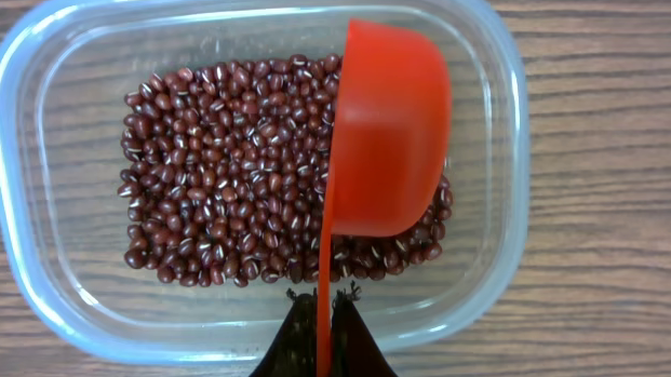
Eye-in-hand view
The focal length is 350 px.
Q: Is the spot at pixel x=230, y=116 further back in the scene than the spot at pixel x=524, y=348?
A: No
Q: Is the spot at pixel x=609, y=299 in front of the spot at pixel x=314, y=245, as seen from the camera?
A: No
Q: What depth would a depth sensor at the camera report for the spot at pixel x=264, y=105, in inches? Round it.
A: 6 in
Q: Please report the distance between the lens and the spot at pixel x=206, y=228. (in inches) Round it.
A: 6 in
Q: Say how far the spot at pixel x=264, y=105 is from the spot at pixel x=524, y=348. (in inches) Round it.
A: 7 in
